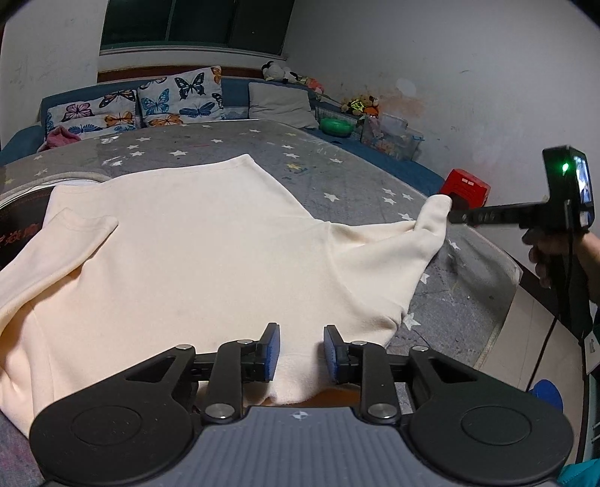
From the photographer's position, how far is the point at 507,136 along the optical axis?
1.389 m

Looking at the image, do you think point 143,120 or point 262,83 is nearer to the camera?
point 143,120

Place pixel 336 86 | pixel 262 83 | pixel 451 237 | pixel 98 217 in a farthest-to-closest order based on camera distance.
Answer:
pixel 336 86, pixel 262 83, pixel 451 237, pixel 98 217

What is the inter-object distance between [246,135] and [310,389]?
0.530 meters

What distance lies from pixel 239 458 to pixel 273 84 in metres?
2.468

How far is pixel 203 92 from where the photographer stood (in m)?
1.561

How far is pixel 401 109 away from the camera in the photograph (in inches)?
76.10

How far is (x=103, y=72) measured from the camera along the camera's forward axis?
121.9cm

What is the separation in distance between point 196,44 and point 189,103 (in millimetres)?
1166

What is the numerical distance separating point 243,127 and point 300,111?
5.970ft

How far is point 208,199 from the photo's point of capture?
0.282 meters

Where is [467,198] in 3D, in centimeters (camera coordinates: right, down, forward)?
(106.8, -42.2, 153.9)

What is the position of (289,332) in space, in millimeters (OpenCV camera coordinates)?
(-7, 44, 173)

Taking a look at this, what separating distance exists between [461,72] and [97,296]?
233.5 centimetres

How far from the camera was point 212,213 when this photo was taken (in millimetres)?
263

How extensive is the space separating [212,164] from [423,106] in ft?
6.915

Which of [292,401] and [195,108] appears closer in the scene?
[292,401]

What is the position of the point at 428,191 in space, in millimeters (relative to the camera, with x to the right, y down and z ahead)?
(763, -435, 1523)

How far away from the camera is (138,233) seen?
21.8cm

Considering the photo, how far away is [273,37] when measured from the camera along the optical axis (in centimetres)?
237.0

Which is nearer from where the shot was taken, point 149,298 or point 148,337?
point 148,337

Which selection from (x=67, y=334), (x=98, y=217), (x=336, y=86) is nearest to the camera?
(x=67, y=334)

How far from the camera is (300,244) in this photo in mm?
243
